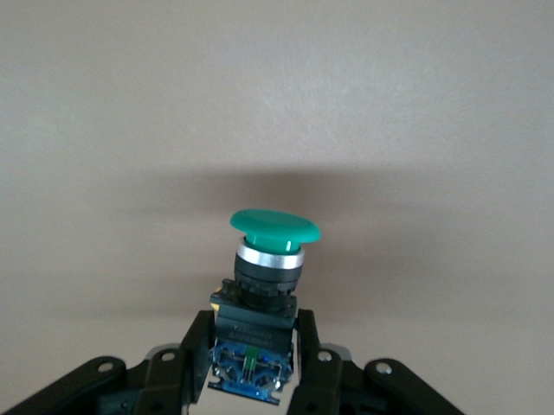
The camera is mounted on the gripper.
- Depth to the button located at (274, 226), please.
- approx. 14.3 centimetres
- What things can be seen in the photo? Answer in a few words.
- Green push button, black gripper, plain pale surface
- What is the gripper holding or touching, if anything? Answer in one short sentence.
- The gripper is holding a push-button switch with a green mushroom-shaped top.
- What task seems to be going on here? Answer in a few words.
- Handling a push-button switch
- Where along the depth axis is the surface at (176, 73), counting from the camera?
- approx. 21.8 centimetres
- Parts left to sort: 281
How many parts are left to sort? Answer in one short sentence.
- There are 281 parts left to sort.
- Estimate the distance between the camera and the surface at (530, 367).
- approx. 23.2 centimetres
